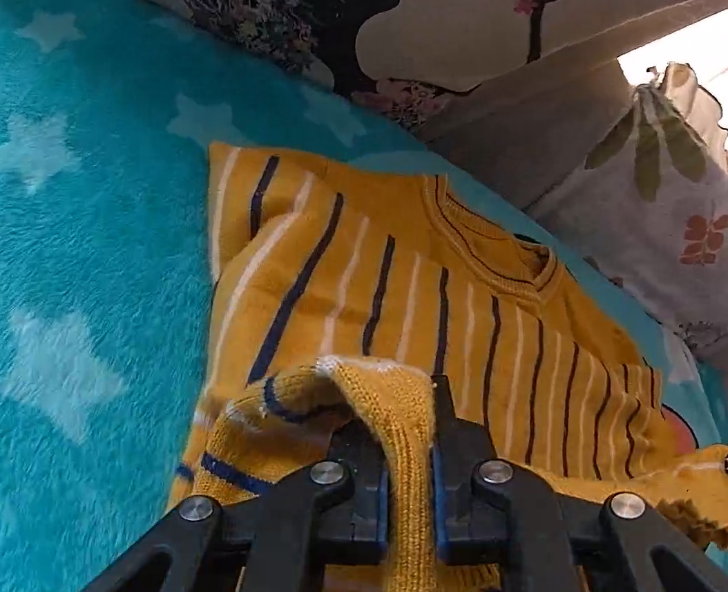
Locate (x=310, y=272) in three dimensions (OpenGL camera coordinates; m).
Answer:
(-0.023, 0.010, -0.185)

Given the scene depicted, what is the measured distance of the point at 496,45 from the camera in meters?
0.23

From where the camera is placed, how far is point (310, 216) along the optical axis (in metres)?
0.20

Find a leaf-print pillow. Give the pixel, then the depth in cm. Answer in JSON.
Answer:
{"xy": [691, 227], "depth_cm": 33.4}

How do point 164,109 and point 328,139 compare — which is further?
point 328,139

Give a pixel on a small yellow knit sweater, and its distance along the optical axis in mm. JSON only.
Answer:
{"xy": [414, 290], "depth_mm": 225}

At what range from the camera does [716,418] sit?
49.0 cm

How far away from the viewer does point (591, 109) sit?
1.058 ft

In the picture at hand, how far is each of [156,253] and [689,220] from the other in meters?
0.45

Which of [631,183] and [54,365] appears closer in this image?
[54,365]

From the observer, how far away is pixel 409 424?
9.9 cm

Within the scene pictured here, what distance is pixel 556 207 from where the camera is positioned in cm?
39.8

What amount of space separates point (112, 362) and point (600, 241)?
44.4cm

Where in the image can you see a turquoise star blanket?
[14, 200]

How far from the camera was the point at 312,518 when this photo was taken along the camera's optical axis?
0.07 meters

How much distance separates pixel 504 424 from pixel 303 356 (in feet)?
0.39

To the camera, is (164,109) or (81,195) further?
(164,109)

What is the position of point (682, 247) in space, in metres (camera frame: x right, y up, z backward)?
(0.336, 0.048, -0.357)

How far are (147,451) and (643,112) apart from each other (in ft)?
1.33

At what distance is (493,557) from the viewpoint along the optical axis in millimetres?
67
